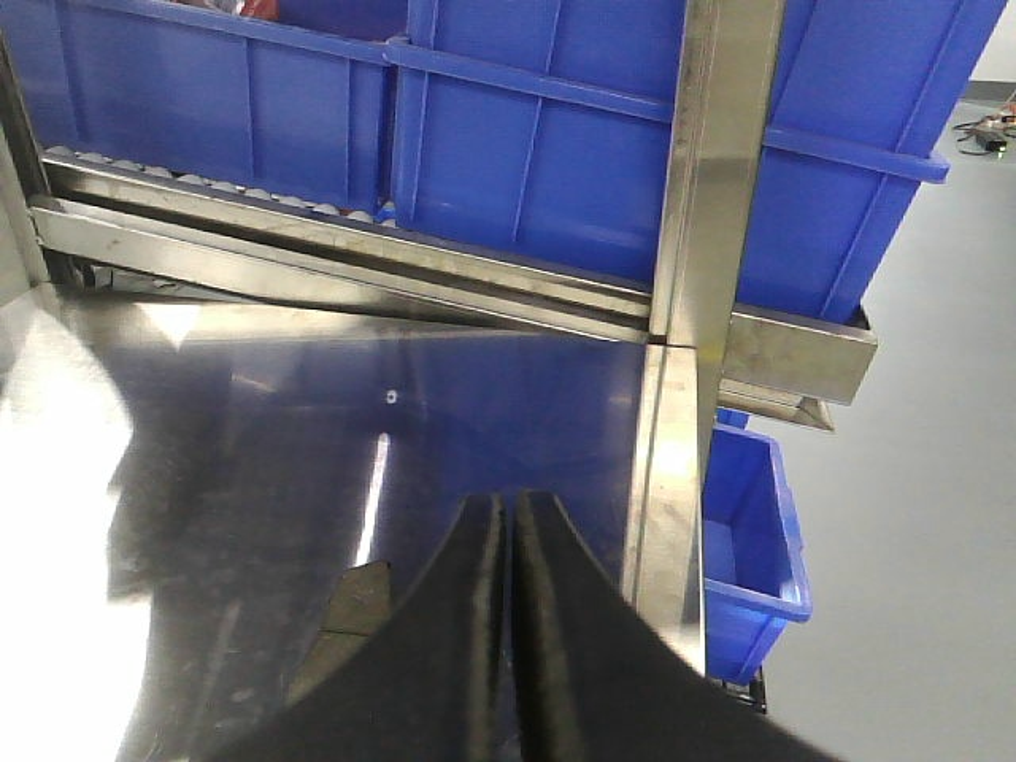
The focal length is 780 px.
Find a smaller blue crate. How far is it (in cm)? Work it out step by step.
Pixel: (738, 570)
Edge pixels: (753, 434), (760, 666)
Size in pixels = sqrt((760 - 753)**2 + (666 - 434)**2) = 232 px
Physical size ~ 37.1 cm
Distance = focal length * physical size / size in pixels = 780 * 37.1 / 232 = 124.7 cm
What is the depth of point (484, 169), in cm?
71.0
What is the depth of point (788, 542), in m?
1.10
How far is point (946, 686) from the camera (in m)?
1.21
